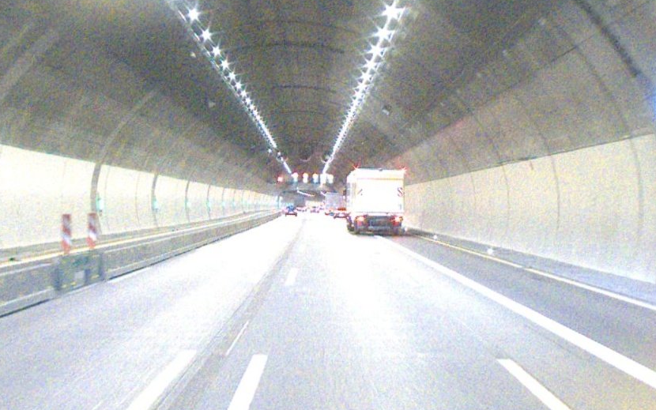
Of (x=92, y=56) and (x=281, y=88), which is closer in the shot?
(x=92, y=56)

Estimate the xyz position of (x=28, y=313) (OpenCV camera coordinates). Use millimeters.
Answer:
(-4220, 1454, 18074)

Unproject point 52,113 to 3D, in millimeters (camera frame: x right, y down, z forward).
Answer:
(-9044, -2882, 42076)

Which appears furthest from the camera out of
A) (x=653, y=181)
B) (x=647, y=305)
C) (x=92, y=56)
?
(x=92, y=56)

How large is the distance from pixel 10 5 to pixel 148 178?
42.0m

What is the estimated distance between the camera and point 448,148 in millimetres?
61868

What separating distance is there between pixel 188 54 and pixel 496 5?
22.0 m

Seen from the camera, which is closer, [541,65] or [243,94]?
[541,65]

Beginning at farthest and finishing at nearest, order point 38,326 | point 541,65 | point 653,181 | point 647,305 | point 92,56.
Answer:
point 92,56 > point 541,65 > point 653,181 > point 647,305 > point 38,326

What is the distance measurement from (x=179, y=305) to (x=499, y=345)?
6.50 meters

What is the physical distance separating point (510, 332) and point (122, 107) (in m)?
38.1

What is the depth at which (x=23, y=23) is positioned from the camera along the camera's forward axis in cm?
3193

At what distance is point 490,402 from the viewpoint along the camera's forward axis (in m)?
10.3

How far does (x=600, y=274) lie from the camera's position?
2935 centimetres

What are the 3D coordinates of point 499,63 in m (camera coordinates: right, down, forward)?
(4.98, -3.92, 37.08)

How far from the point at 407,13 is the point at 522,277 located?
12.0 m

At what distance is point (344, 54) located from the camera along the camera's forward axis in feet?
184

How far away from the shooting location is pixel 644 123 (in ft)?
88.1

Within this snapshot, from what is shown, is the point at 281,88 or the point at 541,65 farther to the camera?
the point at 281,88

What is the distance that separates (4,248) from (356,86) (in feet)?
108

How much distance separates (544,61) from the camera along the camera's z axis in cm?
3206

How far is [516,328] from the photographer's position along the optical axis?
1654 centimetres

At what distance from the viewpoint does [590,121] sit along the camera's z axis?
3156 cm
